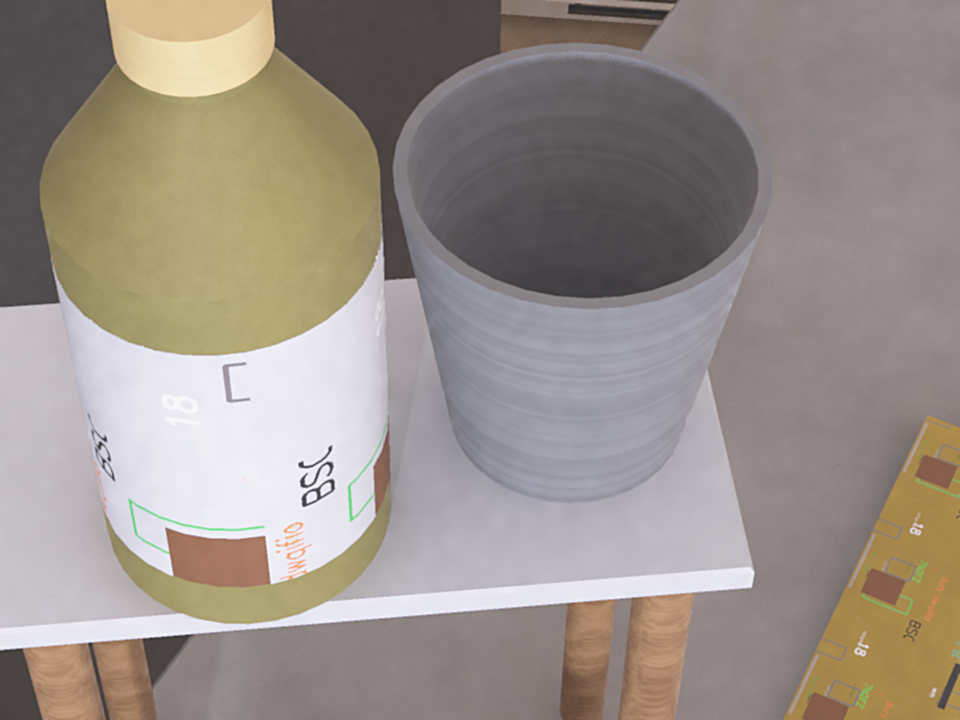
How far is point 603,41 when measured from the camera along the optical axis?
2.279m

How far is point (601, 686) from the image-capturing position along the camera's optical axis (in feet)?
2.275

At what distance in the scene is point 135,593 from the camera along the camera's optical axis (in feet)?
1.616

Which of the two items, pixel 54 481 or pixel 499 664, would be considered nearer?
pixel 54 481

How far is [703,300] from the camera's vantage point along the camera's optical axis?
452 millimetres

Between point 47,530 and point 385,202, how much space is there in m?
0.771

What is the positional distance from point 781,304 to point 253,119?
1.531 feet

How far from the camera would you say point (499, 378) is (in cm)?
47.1

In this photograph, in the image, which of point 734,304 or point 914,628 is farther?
point 734,304

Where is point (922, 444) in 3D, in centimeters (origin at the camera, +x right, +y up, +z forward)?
(16.2, -3.1, 77.8)

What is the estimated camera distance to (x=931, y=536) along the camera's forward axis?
2.463ft

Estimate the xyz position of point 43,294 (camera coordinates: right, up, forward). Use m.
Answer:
(-0.194, 0.029, 0.948)

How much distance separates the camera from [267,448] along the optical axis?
0.440m

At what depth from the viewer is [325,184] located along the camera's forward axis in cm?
41.0

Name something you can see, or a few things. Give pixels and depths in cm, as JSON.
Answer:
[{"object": "bottle", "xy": [224, 313], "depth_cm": 40.7}]

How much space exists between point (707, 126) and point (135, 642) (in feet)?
0.869

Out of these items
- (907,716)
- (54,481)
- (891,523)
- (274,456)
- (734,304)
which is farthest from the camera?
(734,304)

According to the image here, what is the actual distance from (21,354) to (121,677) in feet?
0.504
